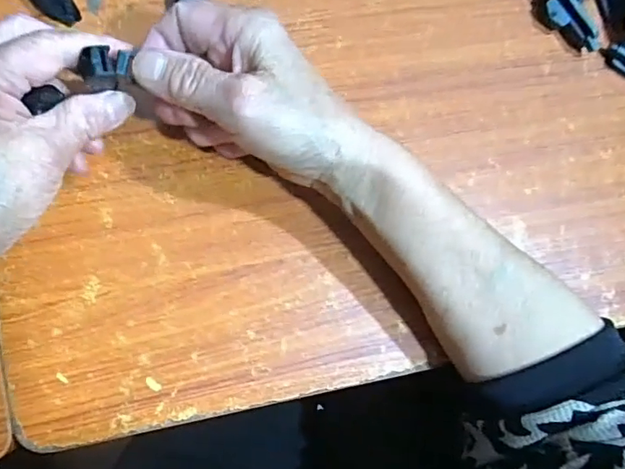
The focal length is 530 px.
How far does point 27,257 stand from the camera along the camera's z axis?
292 millimetres

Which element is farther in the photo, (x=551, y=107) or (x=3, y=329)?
(x=551, y=107)

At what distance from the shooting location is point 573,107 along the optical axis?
402mm

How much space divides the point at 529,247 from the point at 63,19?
333mm

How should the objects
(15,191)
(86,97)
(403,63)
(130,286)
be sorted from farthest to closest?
(403,63), (130,286), (86,97), (15,191)

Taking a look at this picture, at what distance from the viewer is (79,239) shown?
0.302 meters

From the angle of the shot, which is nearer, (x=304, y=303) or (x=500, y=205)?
(x=304, y=303)

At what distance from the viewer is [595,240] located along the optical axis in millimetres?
384

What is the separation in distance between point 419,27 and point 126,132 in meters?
0.208

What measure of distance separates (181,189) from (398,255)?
13.6 cm

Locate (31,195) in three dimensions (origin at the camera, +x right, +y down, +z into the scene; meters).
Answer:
(-0.136, -0.019, 0.243)

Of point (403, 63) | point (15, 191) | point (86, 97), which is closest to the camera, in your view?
point (15, 191)

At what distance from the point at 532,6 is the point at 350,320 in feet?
0.843

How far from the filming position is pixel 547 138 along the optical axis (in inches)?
15.43

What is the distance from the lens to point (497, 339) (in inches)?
11.87

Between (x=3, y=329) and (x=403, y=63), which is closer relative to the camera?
(x=3, y=329)

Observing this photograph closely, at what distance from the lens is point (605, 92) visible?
408 millimetres

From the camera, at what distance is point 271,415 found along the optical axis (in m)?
0.407

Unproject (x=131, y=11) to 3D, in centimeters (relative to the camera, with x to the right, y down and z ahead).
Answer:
(-11.7, -14.1, 34.1)

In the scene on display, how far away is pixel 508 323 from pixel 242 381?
153mm

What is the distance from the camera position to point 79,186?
1.013 feet

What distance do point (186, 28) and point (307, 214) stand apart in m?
0.128

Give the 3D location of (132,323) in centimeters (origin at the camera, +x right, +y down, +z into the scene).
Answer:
(-10.8, 5.4, 30.2)
